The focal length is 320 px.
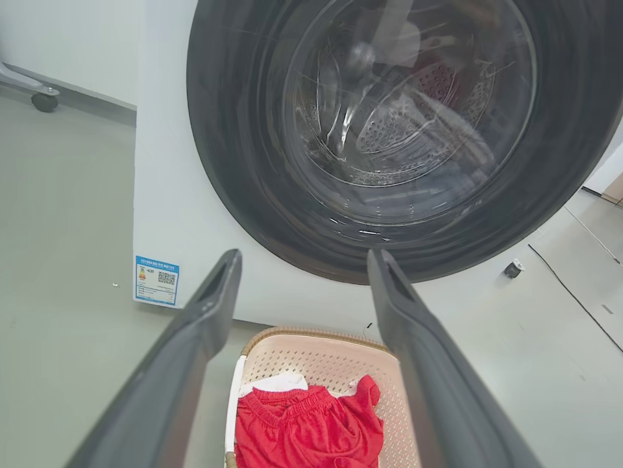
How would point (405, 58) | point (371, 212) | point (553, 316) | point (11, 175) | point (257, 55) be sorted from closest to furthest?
point (257, 55), point (405, 58), point (371, 212), point (11, 175), point (553, 316)

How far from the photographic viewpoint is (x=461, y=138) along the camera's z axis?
1.456 ft

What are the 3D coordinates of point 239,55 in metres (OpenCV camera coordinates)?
(-0.074, -0.183, 0.325)

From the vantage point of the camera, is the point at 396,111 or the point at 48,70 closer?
the point at 396,111

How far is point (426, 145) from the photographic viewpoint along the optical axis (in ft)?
1.491

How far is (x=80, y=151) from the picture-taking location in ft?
2.886

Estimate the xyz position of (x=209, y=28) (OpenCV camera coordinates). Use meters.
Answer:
(-0.099, -0.201, 0.308)

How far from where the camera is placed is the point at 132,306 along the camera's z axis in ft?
1.916

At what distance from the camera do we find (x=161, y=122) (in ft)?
1.266

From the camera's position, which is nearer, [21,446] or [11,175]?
[21,446]

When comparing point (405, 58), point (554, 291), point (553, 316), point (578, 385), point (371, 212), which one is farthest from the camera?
point (554, 291)

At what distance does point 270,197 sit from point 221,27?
19.3cm

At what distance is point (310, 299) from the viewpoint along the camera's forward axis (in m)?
0.575

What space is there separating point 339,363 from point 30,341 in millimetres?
503

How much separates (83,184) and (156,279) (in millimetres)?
439

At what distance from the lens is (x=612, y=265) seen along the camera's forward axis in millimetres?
2017

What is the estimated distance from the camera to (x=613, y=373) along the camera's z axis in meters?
1.132

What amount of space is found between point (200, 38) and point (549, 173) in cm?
45.5

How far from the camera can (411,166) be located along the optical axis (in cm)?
47.0

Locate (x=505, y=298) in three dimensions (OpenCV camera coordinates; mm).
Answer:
(765, 254, 1223)

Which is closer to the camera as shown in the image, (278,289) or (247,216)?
(247,216)

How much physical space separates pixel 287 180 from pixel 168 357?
366mm

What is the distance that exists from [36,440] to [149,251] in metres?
0.294
